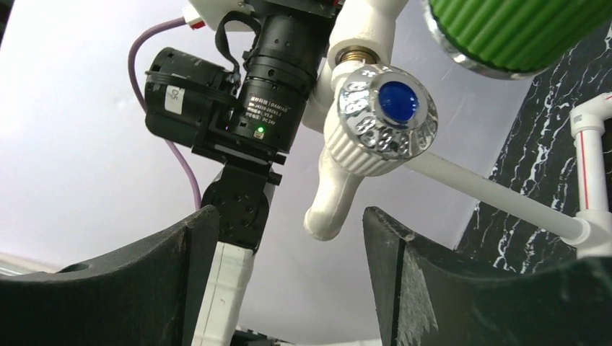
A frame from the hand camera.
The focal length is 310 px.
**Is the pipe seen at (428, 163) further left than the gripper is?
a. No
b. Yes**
a

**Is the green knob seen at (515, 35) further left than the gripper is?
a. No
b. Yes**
a

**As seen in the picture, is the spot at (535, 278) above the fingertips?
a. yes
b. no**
b

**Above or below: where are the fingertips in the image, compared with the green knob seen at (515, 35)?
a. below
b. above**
a

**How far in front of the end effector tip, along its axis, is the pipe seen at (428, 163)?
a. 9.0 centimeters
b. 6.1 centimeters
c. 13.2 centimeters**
c

